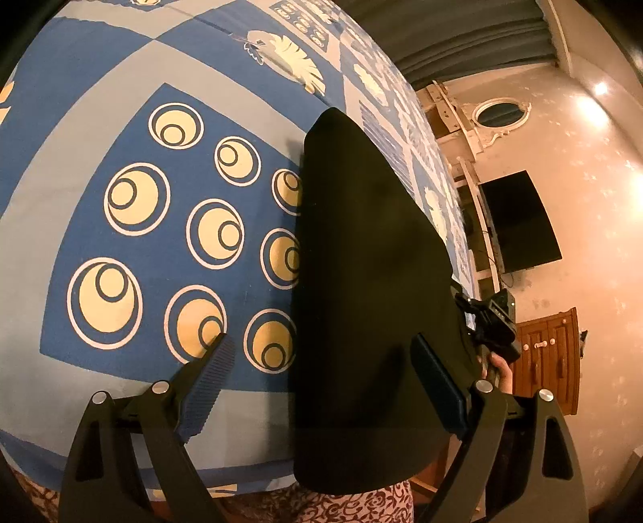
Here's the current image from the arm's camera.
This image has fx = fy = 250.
the depth at the wall TV @ [519, 225] in inches?
I'd say 57.8 inches.

Can you tell how far the spot at [208, 181] is from the camera in inches?
Roughly 4.6 inches from the viewpoint.

Depth comparison between the spot at [127, 269] and the spot at [385, 353]: which is farther?
Probably the spot at [385, 353].

Please give distance of the spot at [233, 138] from the wall TV @ [519, 225]. I need it in inches.
82.8 inches

In terms of distance from the camera, does the spot at [233, 138] exceed the spot at [479, 224]? True or false?
false

